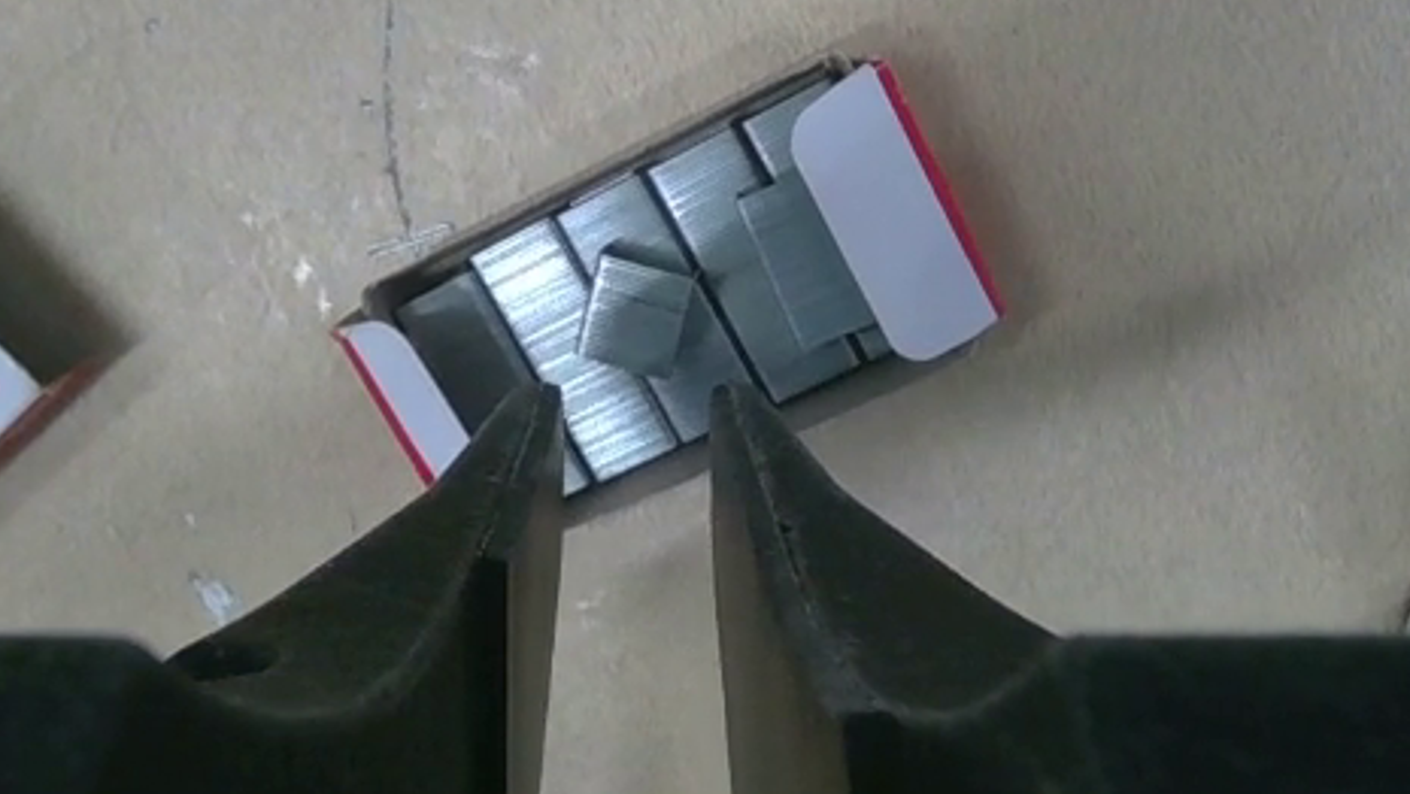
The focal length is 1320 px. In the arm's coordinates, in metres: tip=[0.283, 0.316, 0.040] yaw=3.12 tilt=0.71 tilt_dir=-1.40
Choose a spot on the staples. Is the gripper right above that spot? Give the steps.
Staples: at (705, 222)
Spot straight below the gripper: (657, 375)
Offset right in the image ≈ 0.006 m
Offset up in the image ≈ 0.019 m
Image right, in the arm's axes = (cos(yaw), sin(yaw)) = (cos(3.12), sin(3.12)) = (-1.000, 0.022)
Image up, in the arm's axes = (-sin(yaw), cos(yaw)) = (-0.022, -1.000)
Move = offset right × image right + offset up × image up = 0.006 × (-1.000, 0.022) + 0.019 × (-0.022, -1.000) = (-0.006, -0.019) m
Goal = tip + move = (0.283, 0.316) + (-0.006, -0.019) = (0.277, 0.297) m
Distance to move = √((-0.006)² + (-0.019)²) = 0.01992 m
Lined up (within 0.02 m)? 0.01992 < 0.02, so yes
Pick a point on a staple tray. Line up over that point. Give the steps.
Staple tray: at (880, 222)
Spot straight below the gripper: (657, 375)
Offset right in the image ≈ 0.028 m
Offset up in the image ≈ 0.021 m
Image right, in the arm's axes = (cos(yaw), sin(yaw)) = (cos(3.12), sin(3.12)) = (-1.000, 0.022)
Image up, in the arm's axes = (-sin(yaw), cos(yaw)) = (-0.022, -1.000)
Move = offset right × image right + offset up × image up = 0.028 × (-1.000, 0.022) + 0.021 × (-0.022, -1.000) = (-0.028, -0.020) m
Goal = tip + move = (0.283, 0.316) + (-0.028, -0.020) = (0.255, 0.296) m
Distance to move = √((-0.028)² + (-0.020)²) = 0.034 m
Lined up before moving (within 0.02 m)? 0.034 ≥ 0.02, so no
